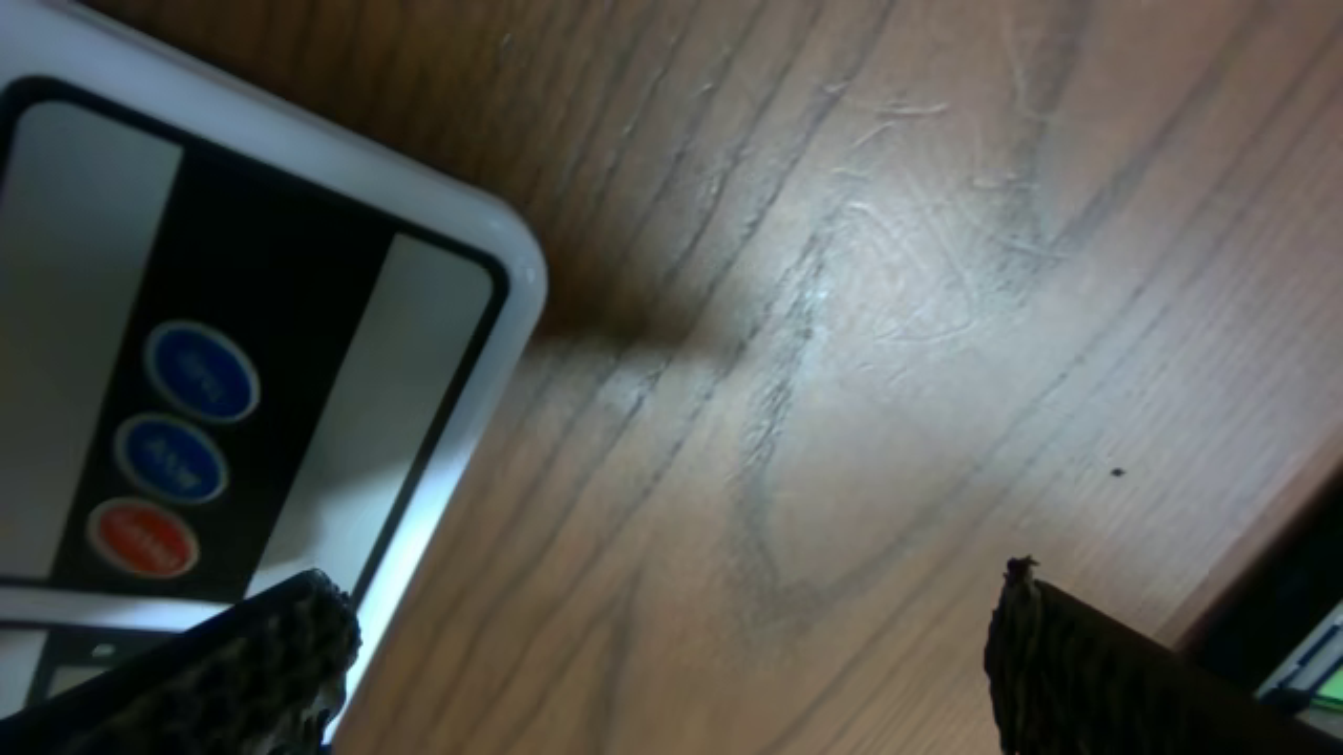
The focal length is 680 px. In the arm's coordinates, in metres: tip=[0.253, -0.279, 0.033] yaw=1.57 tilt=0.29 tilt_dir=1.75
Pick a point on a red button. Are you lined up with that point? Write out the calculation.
Red button: at (141, 537)
Where the gripper would land: (609, 465)
Gap right in the picture ≈ -0.070 m
Gap up in the picture ≈ 0.010 m (measured parallel to the ground, though from here the point appears below the landing spot)
Picture right, in the arm's axes = (cos(yaw), sin(yaw)) = (cos(1.57), sin(1.57)) = (0.001, 1.000)
Picture up, in the arm's axes = (-sin(yaw), cos(yaw)) = (-1.000, 0.001)
Move = gap right · picture right + gap up · picture up = -0.070 · (0.001, 1.000) + 0.010 · (-1.000, 0.001) = (-0.010, -0.070) m
Goal = tip + move = (0.253, -0.279) + (-0.010, -0.070) = (0.243, -0.349) m
Length of the move = √((-0.010)² + (-0.070)²) = 0.071 m
Lined up (within 0.02 m)? 0.071 ≥ 0.02, so no
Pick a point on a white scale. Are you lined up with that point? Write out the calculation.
White scale: at (273, 294)
Where the gripper would land: (609, 465)
Gap right in the picture ≈ -0.047 m
Gap up in the picture ≈ 0.044 m
Picture right, in the arm's axes = (cos(yaw), sin(yaw)) = (cos(1.57), sin(1.57)) = (0.001, 1.000)
Picture up, in the arm's axes = (-sin(yaw), cos(yaw)) = (-1.000, 0.001)
Move = gap right · picture right + gap up · picture up = -0.047 · (0.001, 1.000) + 0.044 · (-1.000, 0.001) = (-0.044, -0.047) m
Goal = tip + move = (0.253, -0.279) + (-0.044, -0.047) = (0.209, -0.326) m
Length of the move = √((-0.044)² + (-0.047)²) = 0.064 m
Lined up (within 0.02 m)? 0.064 ≥ 0.02, so no
